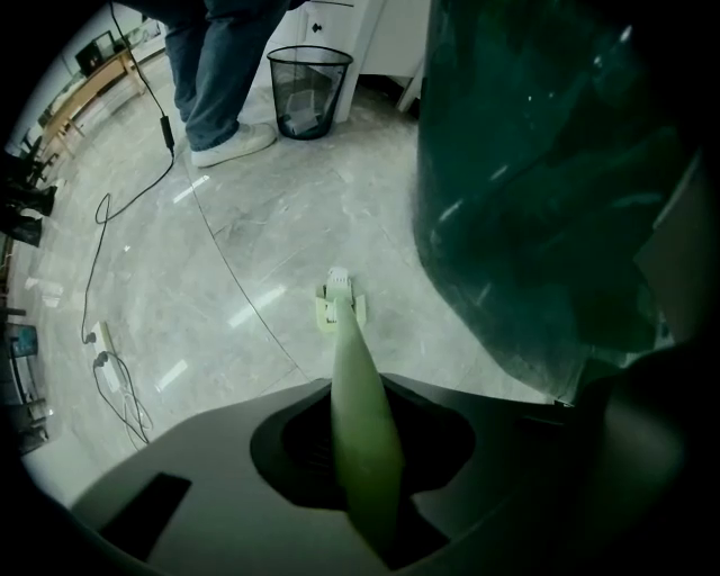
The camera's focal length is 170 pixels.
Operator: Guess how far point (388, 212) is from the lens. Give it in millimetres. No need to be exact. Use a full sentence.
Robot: Relative to the camera, point (388, 212) sits at a depth of 491 mm.
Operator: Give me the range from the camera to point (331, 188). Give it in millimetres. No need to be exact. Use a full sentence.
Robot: From where the picture was taken, point (331, 188) is about 456 mm away.
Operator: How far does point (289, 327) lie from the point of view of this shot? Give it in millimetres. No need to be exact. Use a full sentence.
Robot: The distance from the camera to point (289, 327) is 388 mm.
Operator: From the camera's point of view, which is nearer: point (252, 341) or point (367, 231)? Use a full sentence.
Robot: Of the two, point (252, 341) and point (367, 231), the one nearest the camera is point (252, 341).
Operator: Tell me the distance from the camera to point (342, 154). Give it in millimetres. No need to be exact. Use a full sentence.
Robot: Point (342, 154) sits 481 mm from the camera.
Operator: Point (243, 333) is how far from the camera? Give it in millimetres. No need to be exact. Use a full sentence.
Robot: Point (243, 333) is at a depth of 358 mm.
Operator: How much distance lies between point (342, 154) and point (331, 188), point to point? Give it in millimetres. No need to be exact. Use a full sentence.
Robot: A string stretched from point (342, 154) to point (331, 188) would measure 157 mm.
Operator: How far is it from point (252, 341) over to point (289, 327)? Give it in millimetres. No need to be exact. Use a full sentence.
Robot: The actual distance between point (252, 341) and point (289, 327) is close to 99 mm.
